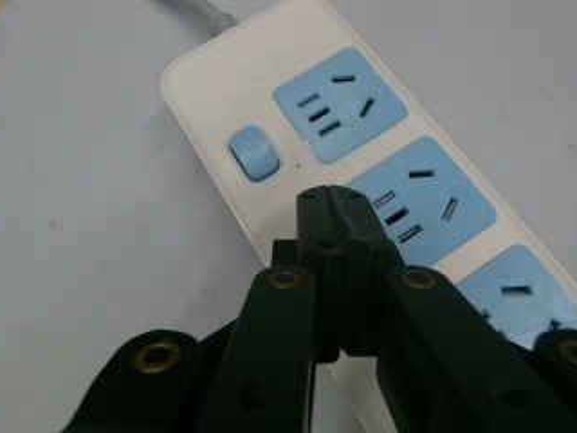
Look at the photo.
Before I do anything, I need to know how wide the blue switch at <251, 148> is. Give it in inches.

0.5

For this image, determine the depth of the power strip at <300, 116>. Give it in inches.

5.2

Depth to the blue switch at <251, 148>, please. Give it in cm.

12.6

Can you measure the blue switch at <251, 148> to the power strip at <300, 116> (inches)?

0.8

